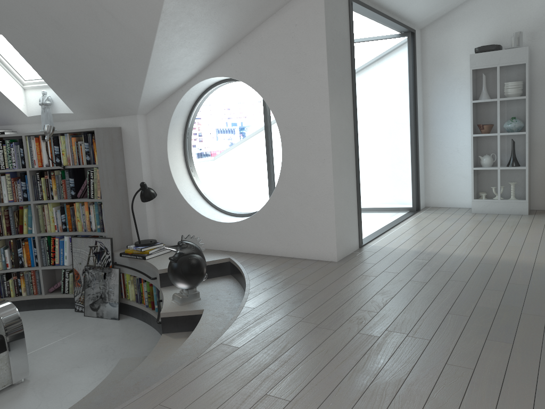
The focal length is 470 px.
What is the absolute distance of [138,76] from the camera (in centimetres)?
440

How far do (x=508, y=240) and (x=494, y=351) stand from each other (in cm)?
246

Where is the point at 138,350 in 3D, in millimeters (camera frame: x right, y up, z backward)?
(-1213, -1452, -4276)

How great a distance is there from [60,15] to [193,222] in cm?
235

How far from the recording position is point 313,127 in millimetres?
4177

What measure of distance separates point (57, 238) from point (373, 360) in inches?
168

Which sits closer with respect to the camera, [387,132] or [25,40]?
[25,40]

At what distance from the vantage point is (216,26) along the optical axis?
4016mm

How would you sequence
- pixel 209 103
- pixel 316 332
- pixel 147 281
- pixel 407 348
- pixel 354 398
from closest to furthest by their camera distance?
pixel 354 398 < pixel 407 348 < pixel 316 332 < pixel 147 281 < pixel 209 103

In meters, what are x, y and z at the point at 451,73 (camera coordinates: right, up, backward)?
(2.40, 1.57, -6.32)

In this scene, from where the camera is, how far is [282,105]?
4317 mm

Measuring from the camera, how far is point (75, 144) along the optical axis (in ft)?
17.0

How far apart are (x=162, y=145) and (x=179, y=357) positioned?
9.15 feet

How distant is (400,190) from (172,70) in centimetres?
2470

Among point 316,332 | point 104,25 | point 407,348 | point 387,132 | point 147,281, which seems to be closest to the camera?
point 407,348

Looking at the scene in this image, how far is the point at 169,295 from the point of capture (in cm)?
414

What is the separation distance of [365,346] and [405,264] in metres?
1.59

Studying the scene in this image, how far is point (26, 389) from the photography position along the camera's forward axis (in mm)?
3723

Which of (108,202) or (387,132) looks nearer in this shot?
(108,202)

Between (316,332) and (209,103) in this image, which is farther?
(209,103)

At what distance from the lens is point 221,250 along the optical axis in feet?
16.2

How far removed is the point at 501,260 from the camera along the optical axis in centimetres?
395

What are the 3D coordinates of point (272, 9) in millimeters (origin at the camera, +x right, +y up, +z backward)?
(-2, 1582, -4138)
